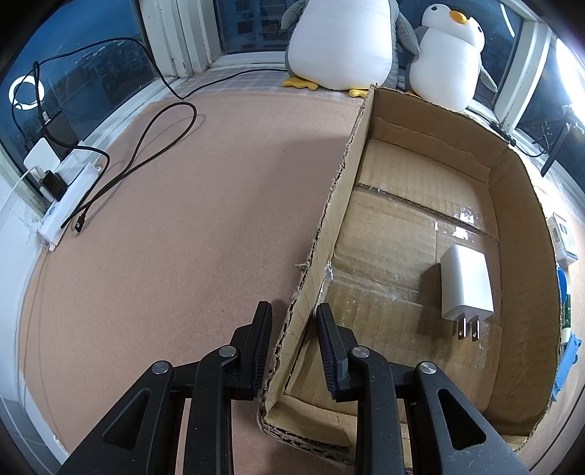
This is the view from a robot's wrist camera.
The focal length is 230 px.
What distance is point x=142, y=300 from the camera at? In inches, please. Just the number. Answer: 5.5
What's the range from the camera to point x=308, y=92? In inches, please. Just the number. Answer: 10.9
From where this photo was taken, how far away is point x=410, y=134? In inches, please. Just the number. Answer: 7.4
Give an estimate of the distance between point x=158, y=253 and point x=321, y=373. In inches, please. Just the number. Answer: 5.9
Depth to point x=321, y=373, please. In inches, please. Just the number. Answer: 4.6
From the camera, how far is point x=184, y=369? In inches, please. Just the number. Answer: 2.8
